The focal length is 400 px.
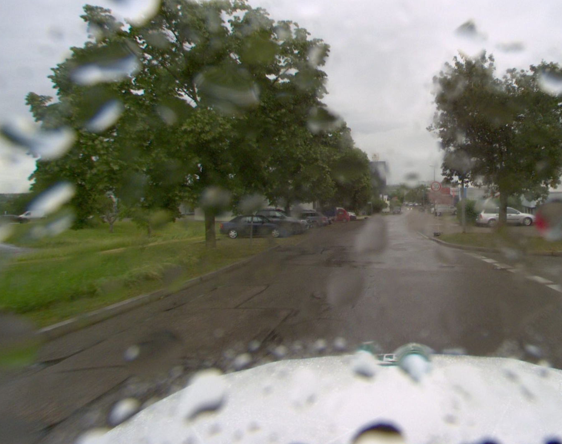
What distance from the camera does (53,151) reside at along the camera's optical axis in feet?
43.5

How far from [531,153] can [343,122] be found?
31064mm

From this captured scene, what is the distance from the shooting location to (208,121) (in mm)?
12329

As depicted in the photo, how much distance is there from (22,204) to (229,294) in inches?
3341

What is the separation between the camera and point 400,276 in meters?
8.03

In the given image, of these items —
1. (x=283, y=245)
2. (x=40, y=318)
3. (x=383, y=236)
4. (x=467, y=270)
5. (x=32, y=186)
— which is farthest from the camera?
(x=383, y=236)

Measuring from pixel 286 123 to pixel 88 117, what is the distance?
5765 millimetres

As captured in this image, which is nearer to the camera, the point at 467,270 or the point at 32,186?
the point at 467,270

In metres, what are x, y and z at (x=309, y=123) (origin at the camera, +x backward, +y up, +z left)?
(-15.89, 3.80, -1.22)

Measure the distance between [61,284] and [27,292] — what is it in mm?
1013

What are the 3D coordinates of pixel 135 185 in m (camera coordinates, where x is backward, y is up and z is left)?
(-11.90, 0.97, 3.56)

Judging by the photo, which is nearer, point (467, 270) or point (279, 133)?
point (467, 270)

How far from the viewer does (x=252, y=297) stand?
7.19 meters

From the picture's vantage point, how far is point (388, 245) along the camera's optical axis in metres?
16.0

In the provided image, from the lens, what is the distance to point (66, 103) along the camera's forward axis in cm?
1328

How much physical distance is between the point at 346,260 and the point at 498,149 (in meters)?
9.32

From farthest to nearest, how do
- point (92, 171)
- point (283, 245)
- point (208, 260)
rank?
point (283, 245)
point (92, 171)
point (208, 260)

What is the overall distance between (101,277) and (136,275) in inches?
27.4

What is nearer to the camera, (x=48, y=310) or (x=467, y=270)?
(x=48, y=310)

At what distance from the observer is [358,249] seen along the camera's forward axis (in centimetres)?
1504

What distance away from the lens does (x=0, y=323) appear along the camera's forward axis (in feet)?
21.3

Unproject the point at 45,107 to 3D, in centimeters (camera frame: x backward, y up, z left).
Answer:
(-1453, 351, 684)

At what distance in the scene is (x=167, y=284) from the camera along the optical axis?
28.7ft
